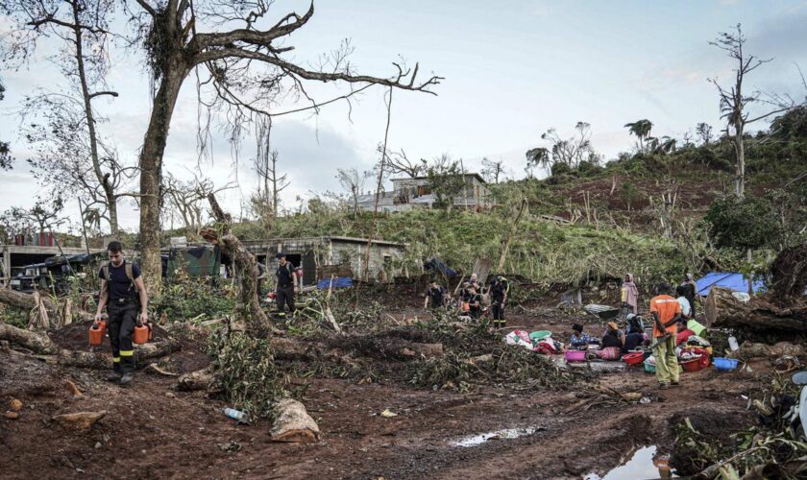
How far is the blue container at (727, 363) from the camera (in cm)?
868.0
